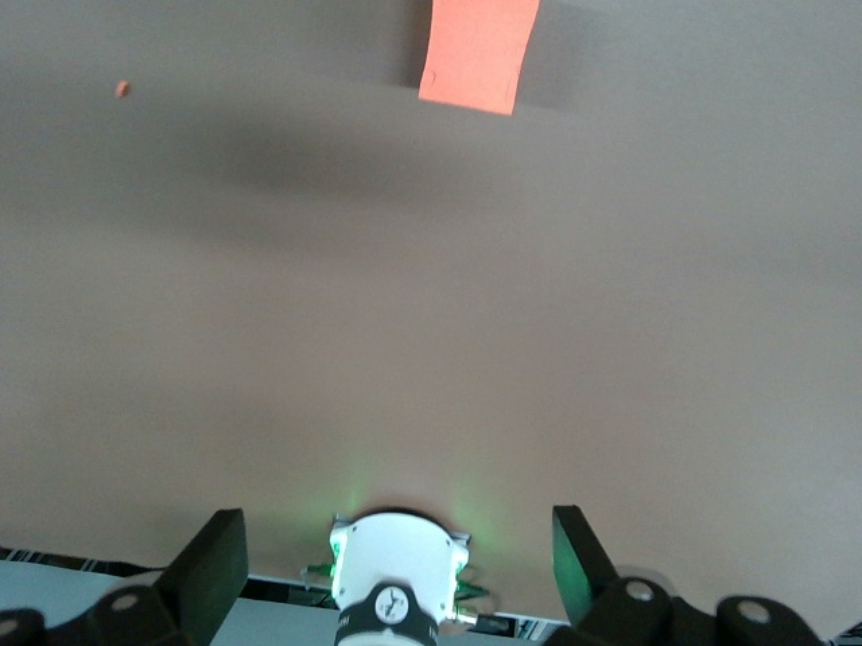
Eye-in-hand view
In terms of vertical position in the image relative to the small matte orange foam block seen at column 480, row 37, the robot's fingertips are further down.
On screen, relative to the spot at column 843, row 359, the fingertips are lower.
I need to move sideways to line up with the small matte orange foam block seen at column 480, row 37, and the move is 39 mm to the right.
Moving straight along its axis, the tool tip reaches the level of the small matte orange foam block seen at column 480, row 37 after 161 mm.
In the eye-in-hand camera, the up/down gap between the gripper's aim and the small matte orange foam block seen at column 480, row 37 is 209 mm up.
